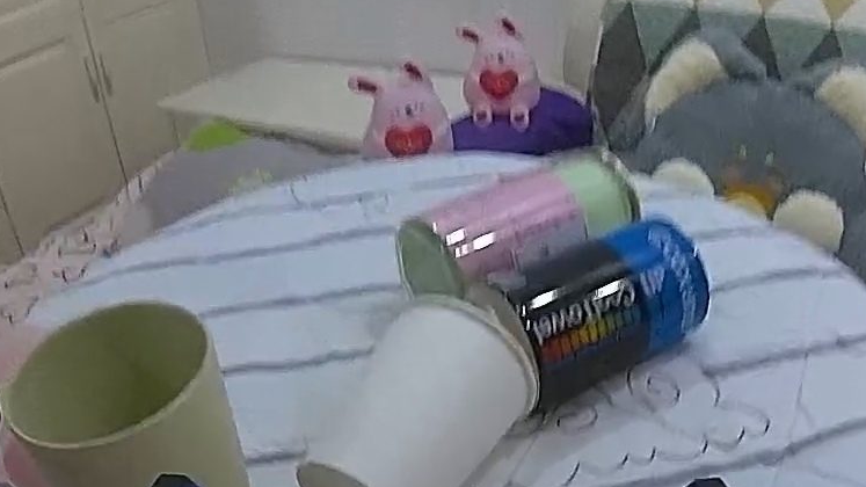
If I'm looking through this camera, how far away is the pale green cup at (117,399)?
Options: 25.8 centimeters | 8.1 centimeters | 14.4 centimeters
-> 25.8 centimeters
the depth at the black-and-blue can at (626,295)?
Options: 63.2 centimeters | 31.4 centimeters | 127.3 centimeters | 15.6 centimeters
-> 31.4 centimeters
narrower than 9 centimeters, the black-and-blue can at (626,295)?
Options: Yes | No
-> Yes
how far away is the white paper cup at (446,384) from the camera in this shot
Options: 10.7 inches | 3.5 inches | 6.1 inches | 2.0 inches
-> 10.7 inches
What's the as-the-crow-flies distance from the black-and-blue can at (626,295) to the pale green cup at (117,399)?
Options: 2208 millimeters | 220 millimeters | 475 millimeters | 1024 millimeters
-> 220 millimeters
